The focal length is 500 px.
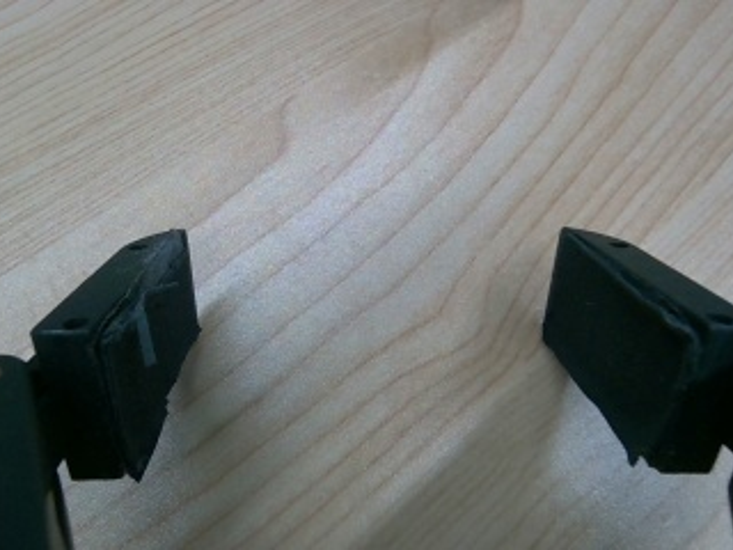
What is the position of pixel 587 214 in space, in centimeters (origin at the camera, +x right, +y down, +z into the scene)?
(5.5, -1.5, 12.7)

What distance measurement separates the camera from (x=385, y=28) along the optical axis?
0.497ft

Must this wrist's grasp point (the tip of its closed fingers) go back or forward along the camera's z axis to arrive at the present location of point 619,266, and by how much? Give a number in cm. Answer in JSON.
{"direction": "back", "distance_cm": 3.0}

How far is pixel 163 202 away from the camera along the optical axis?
122 millimetres

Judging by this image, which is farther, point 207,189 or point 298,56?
point 298,56

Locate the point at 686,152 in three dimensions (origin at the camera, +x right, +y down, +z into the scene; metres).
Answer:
(0.086, -0.033, 0.138)

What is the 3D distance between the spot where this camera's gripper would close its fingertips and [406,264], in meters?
0.015

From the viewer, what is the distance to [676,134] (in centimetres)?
14.0

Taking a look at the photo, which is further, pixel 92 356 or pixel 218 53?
pixel 218 53

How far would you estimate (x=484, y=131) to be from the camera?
13.7 cm

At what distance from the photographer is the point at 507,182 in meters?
0.130

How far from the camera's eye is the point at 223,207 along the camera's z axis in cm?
12.2

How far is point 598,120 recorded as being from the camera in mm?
141

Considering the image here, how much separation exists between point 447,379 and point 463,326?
1.3 centimetres

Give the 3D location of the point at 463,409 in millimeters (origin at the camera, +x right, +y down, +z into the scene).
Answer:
(20, 28, 105)

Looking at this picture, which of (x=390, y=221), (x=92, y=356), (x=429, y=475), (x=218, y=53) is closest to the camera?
(x=92, y=356)

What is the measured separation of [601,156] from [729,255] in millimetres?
38

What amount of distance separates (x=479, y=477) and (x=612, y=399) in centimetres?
3.4

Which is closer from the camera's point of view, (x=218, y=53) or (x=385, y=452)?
(x=385, y=452)

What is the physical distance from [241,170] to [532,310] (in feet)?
0.260

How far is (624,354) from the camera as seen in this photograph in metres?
0.074

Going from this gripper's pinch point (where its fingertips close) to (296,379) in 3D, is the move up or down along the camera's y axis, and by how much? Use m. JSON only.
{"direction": "down", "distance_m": 0.027}

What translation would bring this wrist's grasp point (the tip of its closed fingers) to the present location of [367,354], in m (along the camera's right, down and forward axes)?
(0.001, 0.022, 0.001)

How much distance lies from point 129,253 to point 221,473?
0.047 m

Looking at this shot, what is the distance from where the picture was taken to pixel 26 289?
0.360 ft

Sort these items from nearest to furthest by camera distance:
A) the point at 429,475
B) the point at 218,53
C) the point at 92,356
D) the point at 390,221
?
the point at 92,356 < the point at 429,475 < the point at 390,221 < the point at 218,53

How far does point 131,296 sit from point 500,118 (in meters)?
0.109
